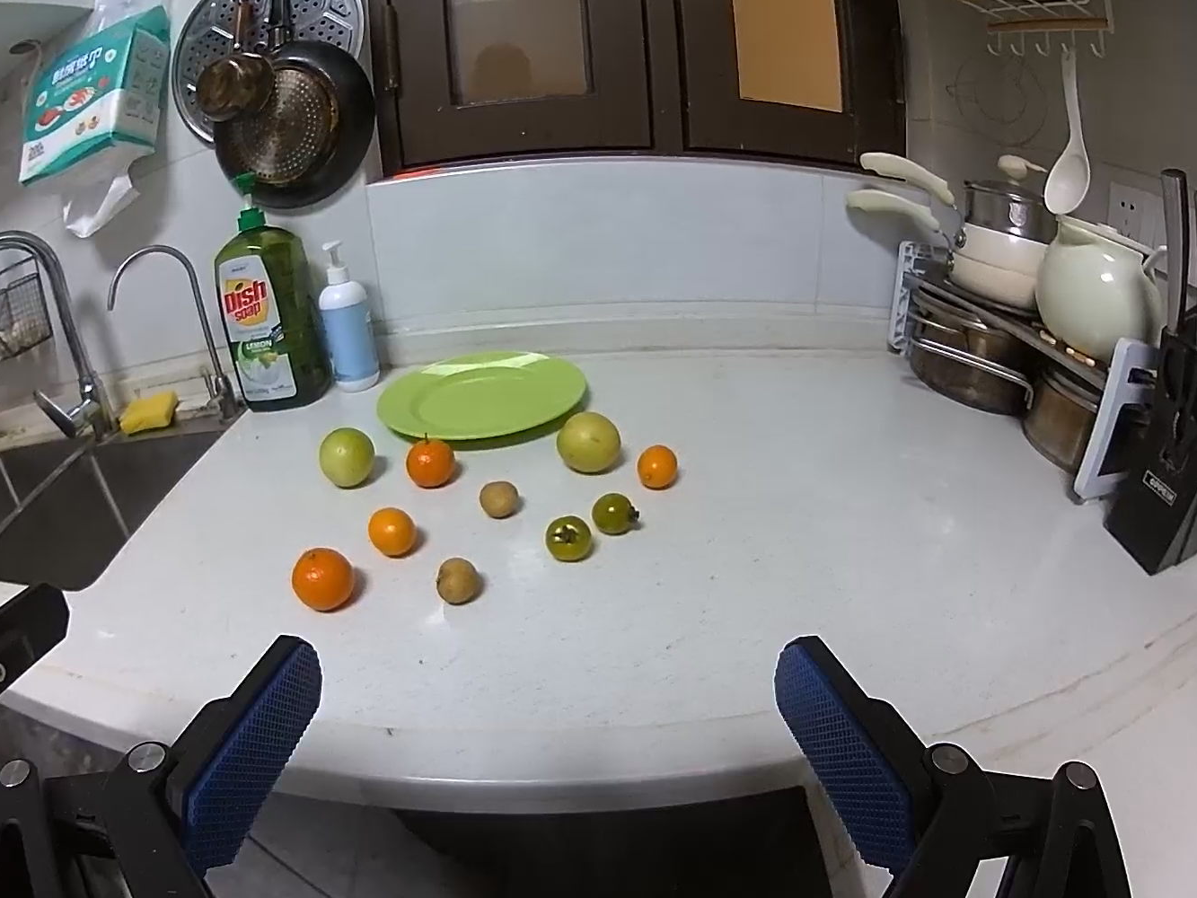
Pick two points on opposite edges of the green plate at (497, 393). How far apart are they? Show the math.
True size ≈ 21.9 cm
Edges: (377, 409), (585, 383)
Size in pixels = √((585 − 377)² + (409 − 383)²) = 210 px
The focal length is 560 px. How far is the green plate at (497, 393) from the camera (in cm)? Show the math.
Depth = focal length × true size / size in pixels = 560 × 21.9 / 210 = 58.4 cm
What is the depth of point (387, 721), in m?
0.26
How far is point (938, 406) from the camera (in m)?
0.53
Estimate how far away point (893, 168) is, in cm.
50.5
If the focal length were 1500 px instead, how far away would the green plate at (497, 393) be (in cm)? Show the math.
Depth = focal length × true size / size in pixels = 1500 × 21.9 / 210 = 156.4 cm
